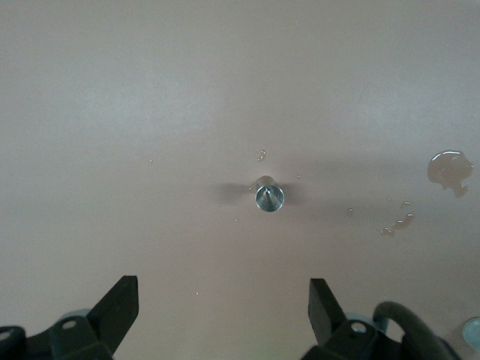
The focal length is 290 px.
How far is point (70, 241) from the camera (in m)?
0.63
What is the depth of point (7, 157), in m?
0.60
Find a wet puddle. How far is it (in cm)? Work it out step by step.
Pixel: (449, 168)
Opposite edges: (442, 187), (462, 152)
Span in pixels = sqrt((462 - 442)**2 + (187 - 152)**2) = 40 px
Real span ~ 8.1 cm
Distance from the camera = focal length * real span / span in pixels = 290 * 8.1 / 40 = 58.7 cm
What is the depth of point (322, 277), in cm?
64.2
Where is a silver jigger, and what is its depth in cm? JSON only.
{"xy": [268, 196], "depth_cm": 51.9}
